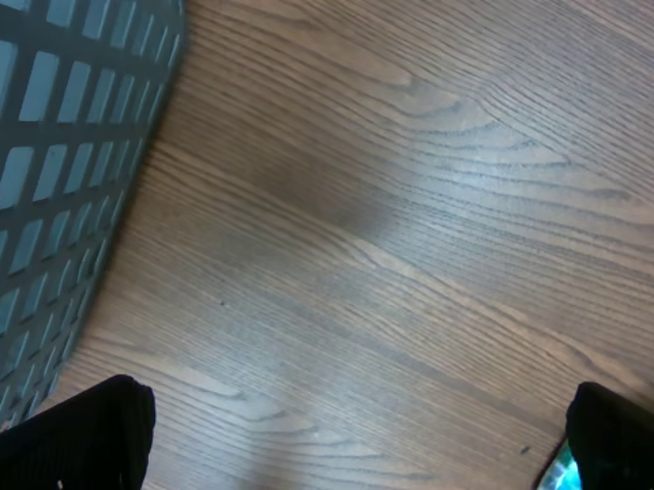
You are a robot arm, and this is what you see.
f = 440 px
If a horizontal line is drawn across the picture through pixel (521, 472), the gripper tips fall above it.
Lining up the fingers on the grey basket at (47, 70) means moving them 11cm left and 6cm up.
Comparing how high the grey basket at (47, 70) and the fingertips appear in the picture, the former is higher.
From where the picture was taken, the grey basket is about 16cm away.
